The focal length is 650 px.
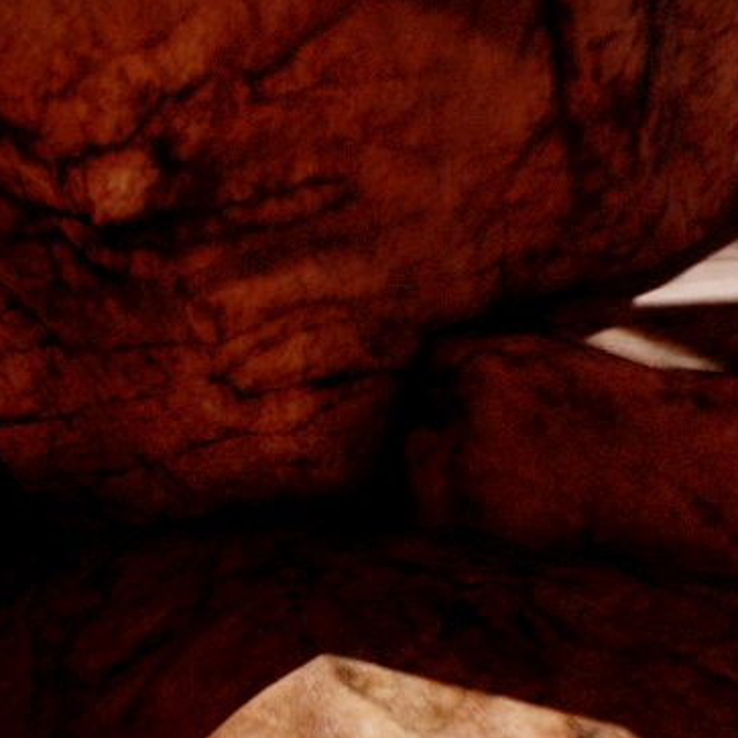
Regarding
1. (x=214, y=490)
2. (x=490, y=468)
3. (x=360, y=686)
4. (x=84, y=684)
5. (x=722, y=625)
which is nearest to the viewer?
(x=360, y=686)

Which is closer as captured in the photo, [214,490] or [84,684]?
[84,684]

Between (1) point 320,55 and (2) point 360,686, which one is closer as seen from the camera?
(2) point 360,686

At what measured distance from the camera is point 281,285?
527 centimetres

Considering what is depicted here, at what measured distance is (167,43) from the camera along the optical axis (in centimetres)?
450

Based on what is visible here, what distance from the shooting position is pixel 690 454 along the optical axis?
501cm

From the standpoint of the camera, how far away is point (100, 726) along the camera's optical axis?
13.0ft

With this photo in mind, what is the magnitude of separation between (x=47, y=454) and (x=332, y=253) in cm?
363

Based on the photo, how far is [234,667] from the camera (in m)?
4.11

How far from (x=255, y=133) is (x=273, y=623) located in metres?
3.51

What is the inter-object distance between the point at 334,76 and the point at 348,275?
146 cm

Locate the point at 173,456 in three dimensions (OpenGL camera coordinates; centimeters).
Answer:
(-201, -90, -636)

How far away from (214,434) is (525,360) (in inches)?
113

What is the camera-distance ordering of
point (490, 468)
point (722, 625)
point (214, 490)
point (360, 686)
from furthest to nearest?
1. point (214, 490)
2. point (490, 468)
3. point (722, 625)
4. point (360, 686)

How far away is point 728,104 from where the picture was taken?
7.23 m

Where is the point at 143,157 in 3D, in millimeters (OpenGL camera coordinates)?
(-1665, 1510, -4762)

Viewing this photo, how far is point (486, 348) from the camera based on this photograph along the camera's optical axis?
226 inches

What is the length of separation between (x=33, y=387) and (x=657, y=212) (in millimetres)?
6222

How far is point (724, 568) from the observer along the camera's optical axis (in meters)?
4.77

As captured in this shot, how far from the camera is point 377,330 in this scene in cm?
605

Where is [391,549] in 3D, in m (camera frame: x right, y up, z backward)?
(0.16, -1.50, -5.27)

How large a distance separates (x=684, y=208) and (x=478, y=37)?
3.03m

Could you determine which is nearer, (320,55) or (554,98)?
(320,55)
